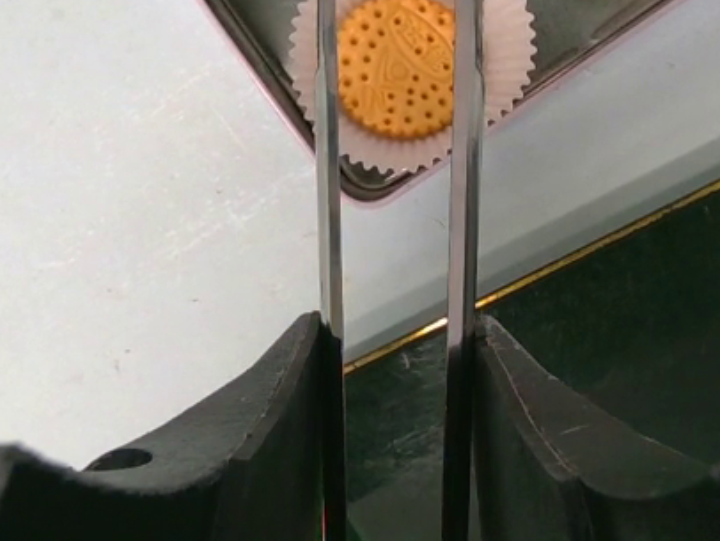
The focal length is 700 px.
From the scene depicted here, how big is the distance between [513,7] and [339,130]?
68mm

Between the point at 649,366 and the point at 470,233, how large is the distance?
8.7 cm

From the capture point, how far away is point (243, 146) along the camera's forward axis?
0.820ft

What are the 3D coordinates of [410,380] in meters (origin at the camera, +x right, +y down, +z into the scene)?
(0.019, 0.041, 0.263)

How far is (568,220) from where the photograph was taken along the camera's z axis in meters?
0.249

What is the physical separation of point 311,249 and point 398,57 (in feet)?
0.248

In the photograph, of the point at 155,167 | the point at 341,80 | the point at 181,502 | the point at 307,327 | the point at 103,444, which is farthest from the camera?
the point at 103,444

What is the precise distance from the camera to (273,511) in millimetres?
92

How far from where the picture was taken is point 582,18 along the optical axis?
22.8cm

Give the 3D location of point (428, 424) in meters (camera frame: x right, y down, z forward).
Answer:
(0.026, 0.059, 0.267)

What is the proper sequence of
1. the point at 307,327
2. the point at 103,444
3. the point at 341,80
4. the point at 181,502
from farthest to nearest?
the point at 103,444
the point at 341,80
the point at 307,327
the point at 181,502

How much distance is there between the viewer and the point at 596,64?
236mm

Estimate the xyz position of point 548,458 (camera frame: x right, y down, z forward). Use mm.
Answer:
(21, 21, 75)

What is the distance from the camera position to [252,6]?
233mm

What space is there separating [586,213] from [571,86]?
1.81 inches

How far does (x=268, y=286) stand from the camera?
0.261m

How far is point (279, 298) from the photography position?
0.262 meters

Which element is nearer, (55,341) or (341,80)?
(341,80)

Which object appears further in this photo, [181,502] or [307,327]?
[307,327]

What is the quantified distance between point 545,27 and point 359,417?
157mm

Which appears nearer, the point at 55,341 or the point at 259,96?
the point at 259,96

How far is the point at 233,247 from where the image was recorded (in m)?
0.259

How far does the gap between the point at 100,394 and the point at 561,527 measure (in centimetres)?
24.4
